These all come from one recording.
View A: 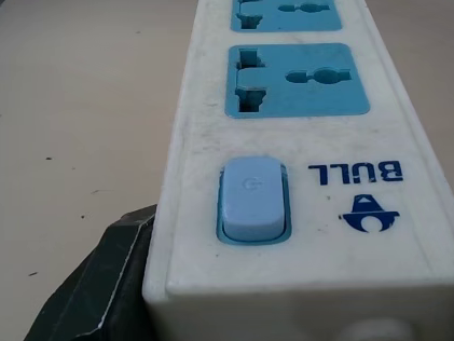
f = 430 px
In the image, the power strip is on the right.
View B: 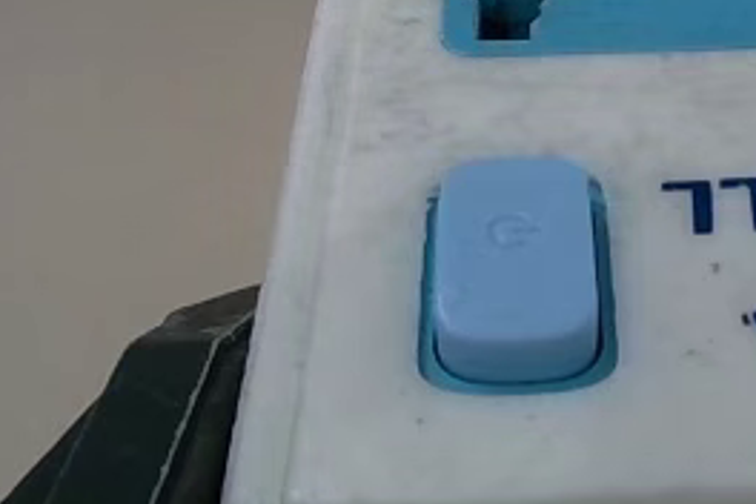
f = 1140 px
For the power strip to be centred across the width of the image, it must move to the left.
